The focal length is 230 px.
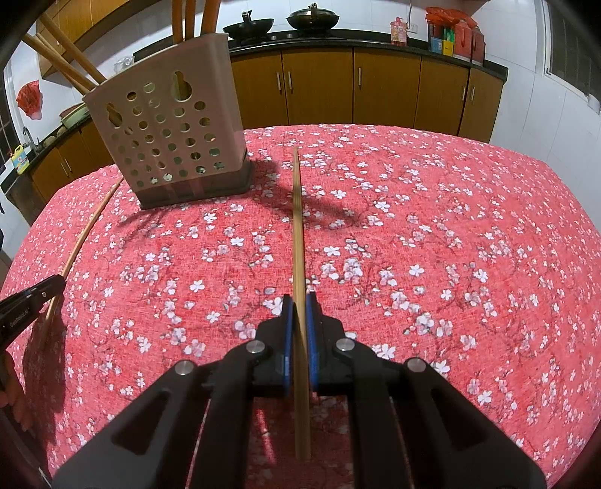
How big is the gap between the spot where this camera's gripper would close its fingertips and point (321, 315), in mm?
30

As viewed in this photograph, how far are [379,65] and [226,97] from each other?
1.268m

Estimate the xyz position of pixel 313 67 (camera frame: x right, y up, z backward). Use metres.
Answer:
(0.074, 0.932, -0.951)

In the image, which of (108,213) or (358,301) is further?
(108,213)

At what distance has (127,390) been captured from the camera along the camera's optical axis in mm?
93

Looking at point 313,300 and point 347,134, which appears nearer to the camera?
point 313,300

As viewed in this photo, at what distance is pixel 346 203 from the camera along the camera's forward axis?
0.608 ft

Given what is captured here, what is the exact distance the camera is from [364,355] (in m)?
0.073

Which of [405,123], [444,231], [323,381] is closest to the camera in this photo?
[323,381]

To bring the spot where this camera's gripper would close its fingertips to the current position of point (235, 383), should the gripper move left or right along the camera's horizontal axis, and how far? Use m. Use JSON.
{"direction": "left", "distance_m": 0.021}

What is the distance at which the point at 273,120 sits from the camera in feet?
3.878

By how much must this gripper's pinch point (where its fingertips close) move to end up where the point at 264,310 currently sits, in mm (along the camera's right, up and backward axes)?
(-22, -1, -1)

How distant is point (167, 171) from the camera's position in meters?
0.179

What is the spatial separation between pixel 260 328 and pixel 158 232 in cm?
15.0

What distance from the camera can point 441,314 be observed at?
0.383ft

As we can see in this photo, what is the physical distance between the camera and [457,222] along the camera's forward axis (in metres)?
0.164

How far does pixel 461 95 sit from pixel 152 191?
5.589ft

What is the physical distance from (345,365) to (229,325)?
7.7cm

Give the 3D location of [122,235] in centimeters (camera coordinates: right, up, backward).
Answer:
(-18.0, 1.0, -18.4)

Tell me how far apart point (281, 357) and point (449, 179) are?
0.240 metres

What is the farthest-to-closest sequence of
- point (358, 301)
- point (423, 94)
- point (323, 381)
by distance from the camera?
point (423, 94) > point (358, 301) > point (323, 381)

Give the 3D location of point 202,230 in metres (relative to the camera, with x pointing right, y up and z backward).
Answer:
(-0.080, 0.013, -0.177)

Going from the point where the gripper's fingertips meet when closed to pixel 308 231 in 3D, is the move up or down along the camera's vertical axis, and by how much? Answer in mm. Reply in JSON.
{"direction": "up", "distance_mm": 47}

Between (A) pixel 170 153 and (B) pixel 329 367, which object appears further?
(A) pixel 170 153

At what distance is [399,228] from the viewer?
0.164 meters

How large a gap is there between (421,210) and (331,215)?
0.261 feet

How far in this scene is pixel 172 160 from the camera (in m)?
0.171
